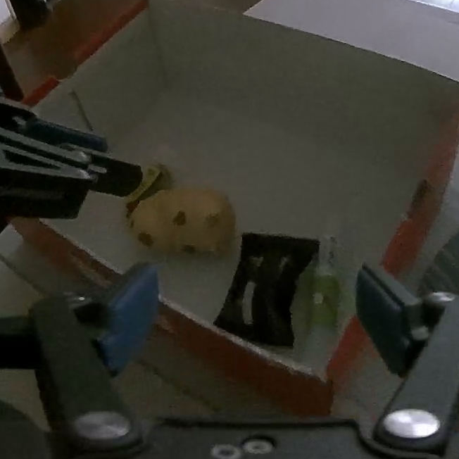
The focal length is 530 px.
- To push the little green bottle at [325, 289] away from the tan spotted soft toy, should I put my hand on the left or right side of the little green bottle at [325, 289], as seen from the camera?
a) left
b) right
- a)
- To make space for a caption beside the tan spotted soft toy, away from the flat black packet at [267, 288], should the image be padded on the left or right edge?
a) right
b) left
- b)
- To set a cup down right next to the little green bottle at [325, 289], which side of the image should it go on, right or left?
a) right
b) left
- a)
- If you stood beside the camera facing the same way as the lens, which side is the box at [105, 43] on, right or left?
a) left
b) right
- a)
